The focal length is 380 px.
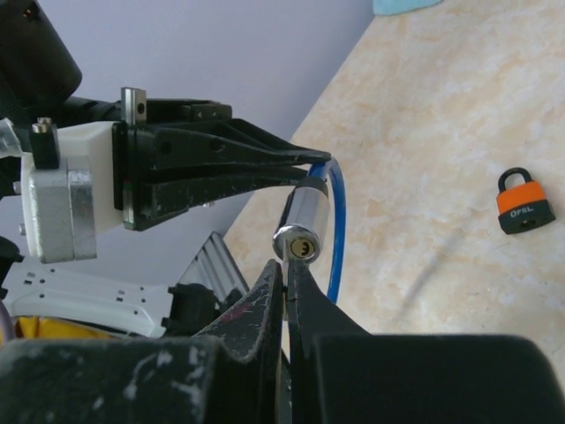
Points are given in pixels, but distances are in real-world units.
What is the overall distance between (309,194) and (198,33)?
612 mm

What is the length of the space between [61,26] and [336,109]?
1.556ft

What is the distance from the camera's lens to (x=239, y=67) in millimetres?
746

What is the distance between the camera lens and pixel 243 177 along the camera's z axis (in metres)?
0.24

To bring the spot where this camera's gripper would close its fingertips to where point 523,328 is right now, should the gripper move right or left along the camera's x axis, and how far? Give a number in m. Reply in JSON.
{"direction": "right", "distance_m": 0.215}

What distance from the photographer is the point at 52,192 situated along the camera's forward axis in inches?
6.33

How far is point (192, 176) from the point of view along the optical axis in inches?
8.91

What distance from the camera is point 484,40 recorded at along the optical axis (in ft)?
1.69

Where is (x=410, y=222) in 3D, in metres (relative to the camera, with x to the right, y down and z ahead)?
(0.163, 0.013, 0.478)

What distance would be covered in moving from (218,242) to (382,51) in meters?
0.50

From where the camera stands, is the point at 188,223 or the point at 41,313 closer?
the point at 41,313

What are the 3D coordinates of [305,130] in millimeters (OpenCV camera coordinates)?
(46, -165, 771)

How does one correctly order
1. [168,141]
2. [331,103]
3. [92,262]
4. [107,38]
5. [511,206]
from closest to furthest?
1. [168,141]
2. [511,206]
3. [107,38]
4. [331,103]
5. [92,262]

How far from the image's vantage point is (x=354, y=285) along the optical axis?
0.50 meters

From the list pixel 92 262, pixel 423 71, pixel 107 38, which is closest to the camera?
pixel 423 71

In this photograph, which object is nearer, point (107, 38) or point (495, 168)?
point (495, 168)

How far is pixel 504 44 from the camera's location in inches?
19.00

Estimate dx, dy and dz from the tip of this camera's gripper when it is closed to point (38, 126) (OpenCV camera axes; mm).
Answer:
(-103, -57, 12)

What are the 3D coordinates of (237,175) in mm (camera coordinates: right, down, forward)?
(-28, -23, 241)

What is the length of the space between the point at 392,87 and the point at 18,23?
536 millimetres

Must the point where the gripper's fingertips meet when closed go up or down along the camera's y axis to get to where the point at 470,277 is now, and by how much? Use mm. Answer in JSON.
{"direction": "down", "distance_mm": 47}

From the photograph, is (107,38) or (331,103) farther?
(331,103)

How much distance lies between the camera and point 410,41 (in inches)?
25.05

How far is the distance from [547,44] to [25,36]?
1.698 ft

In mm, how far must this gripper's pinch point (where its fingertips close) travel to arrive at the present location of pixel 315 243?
27

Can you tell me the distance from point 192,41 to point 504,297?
2.102ft

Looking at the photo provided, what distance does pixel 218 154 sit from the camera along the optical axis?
22.8cm
